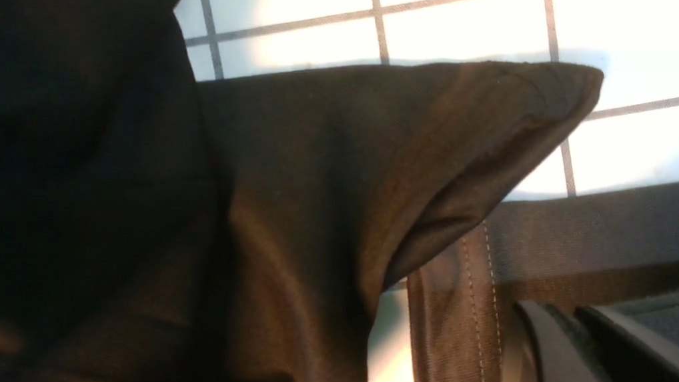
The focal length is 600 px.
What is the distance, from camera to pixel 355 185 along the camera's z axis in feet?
0.49

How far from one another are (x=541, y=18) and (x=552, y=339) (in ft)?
0.32

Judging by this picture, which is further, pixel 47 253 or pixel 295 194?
pixel 295 194

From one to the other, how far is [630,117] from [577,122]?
27 millimetres

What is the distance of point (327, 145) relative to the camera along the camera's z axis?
0.15m

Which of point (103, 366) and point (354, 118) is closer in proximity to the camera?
point (103, 366)

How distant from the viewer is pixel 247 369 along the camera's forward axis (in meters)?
0.15

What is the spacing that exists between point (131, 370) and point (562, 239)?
111 millimetres

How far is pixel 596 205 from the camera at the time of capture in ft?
0.53

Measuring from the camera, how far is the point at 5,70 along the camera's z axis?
0.352 ft

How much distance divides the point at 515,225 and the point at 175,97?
9.4 centimetres

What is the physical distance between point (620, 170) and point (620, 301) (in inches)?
1.39

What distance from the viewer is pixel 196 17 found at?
0.16m

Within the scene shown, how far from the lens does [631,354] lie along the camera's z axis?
0.10 meters

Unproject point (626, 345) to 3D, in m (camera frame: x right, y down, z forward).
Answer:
(0.046, 0.025, 0.098)

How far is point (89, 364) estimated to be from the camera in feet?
0.40

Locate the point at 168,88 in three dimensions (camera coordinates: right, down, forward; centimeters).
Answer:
(-4.1, -2.4, 14.3)

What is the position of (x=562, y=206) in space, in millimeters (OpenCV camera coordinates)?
(60, 4, 162)

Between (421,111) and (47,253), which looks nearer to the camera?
(47,253)

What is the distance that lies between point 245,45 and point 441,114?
0.06 meters

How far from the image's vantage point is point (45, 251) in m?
0.12
